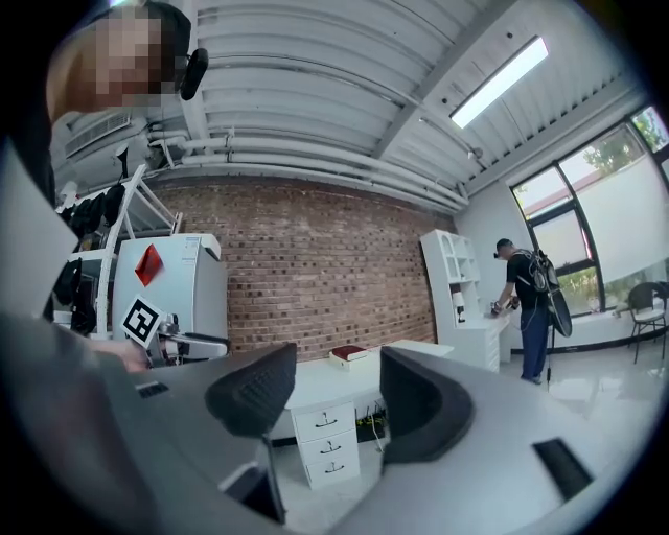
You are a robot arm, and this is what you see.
Prompt: Answer this for the image: the spot at (211, 283) closer to the camera than the spot at (345, 259)? (yes/no)
Response: Yes

Prompt: Estimate, in the real 3D scene, the distance from the spot at (391, 270) to the spot at (336, 208). Give it in feet. Number only.
Response: 2.9

Prompt: Tell me how far into the scene the spot at (392, 248) sits, measured from the camera. Give it in feet. Number only.
Response: 5.7

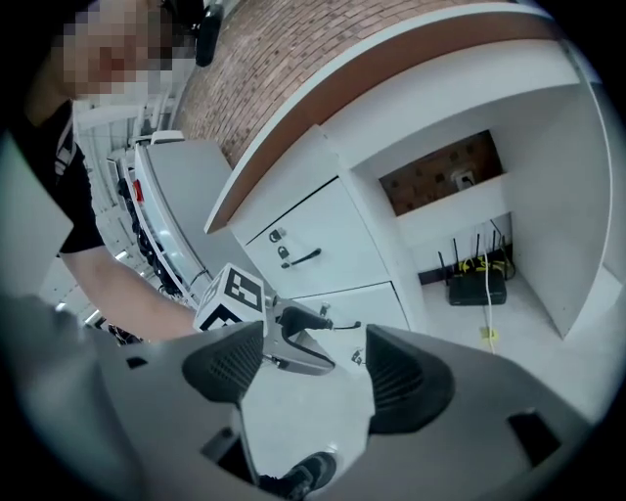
Prompt: Answer this for the image: the spot at (214, 128) closer to the camera than the spot at (339, 255)? (yes/no)
Response: No

Prompt: Estimate, in the real 3D scene, the distance from the spot at (258, 314) to the spot at (396, 313). Give it in feet. Number only.
Response: 0.8

Prompt: Tell me how far into the scene the spot at (377, 306) sits, measured from the camera. Give it in feet. Number only.
Response: 0.9

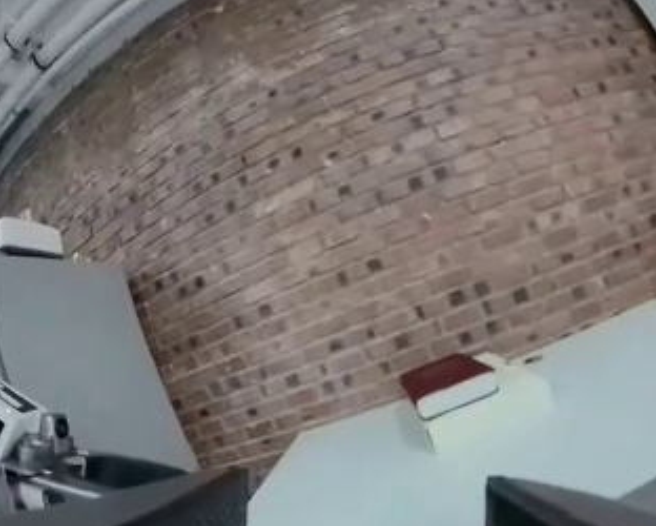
Prompt: Answer this for the image: the spot at (408, 243) closer to the camera than the spot at (93, 120)? (yes/no)
Response: Yes

Prompt: Estimate, in the real 3D scene, the distance from the spot at (604, 295) to the spot at (408, 243). Give it in feet. Number only.
Response: 2.0

Prompt: Tell me how far into the scene the spot at (604, 295) sits, measured from the camera. Give it in feet. Number only.
Response: 2.4

